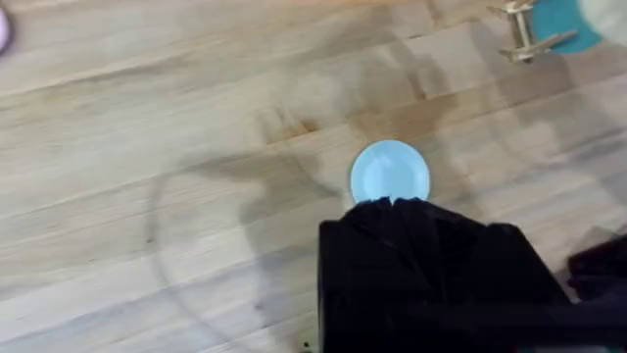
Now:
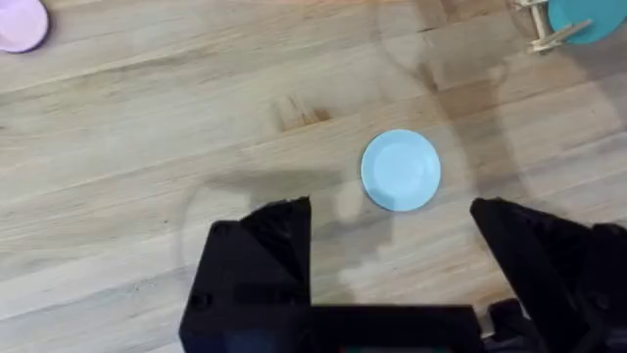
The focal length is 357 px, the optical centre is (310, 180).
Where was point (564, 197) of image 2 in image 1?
[548, 204]
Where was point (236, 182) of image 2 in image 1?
[222, 198]
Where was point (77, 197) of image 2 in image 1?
[51, 218]
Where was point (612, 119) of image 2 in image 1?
[594, 126]
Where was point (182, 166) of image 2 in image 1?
[164, 182]
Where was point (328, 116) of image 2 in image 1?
[316, 127]
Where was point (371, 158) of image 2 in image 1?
[361, 170]
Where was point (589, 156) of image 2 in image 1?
[571, 163]
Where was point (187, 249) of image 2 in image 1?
[172, 269]
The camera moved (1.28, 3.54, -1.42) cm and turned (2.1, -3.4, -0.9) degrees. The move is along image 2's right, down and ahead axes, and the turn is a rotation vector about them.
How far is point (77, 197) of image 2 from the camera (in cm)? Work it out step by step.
In image 1: (51, 218)
Lens distortion: small
With the camera's turn undone = (51, 218) rotated by (-2.1, 3.4, 0.9) degrees = (80, 226)
Parallax in y = 226 − 197 = 29 px
Pixels from centre = 226 − 180 = 46 px
Depth = (focal length × move down − pixels from centre × move ahead) / parallax = (357 × 3.54 − 46 × (-1.42)) / 29 = (1263.78 − (-65.32)) / 29 = 1329.1 / 29 = 45.8 cm
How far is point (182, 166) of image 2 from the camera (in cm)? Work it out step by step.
In image 1: (164, 182)
Lens distortion: small
With the camera's turn undone = (164, 182) rotated by (-2.1, 3.4, 0.9) degrees = (188, 193)
Parallax in y = 193 − 166 = 27 px
Pixels from centre = 193 − 180 = 13 px
Depth = (focal length × move down − pixels from centre × move ahead) / parallax = (357 × 3.54 − 13 × (-1.42)) / 27 = (1263.78 − (-18.46)) / 27 = 1282.24 / 27 = 47.5 cm
